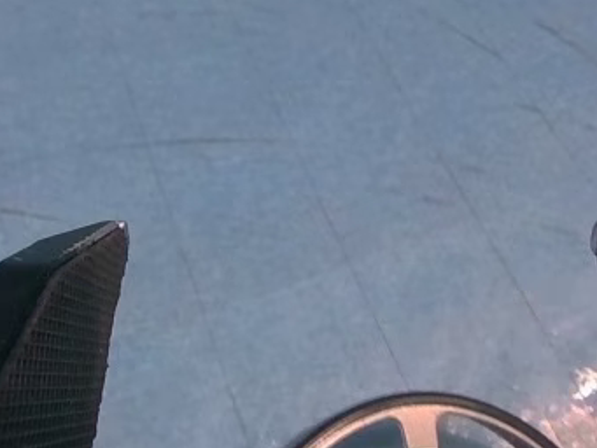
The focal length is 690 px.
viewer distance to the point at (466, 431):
172 mm
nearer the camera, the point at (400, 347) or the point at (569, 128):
the point at (400, 347)
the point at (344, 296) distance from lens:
199 mm
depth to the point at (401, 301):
198 mm
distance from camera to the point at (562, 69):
236 mm
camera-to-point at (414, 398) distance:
176 mm
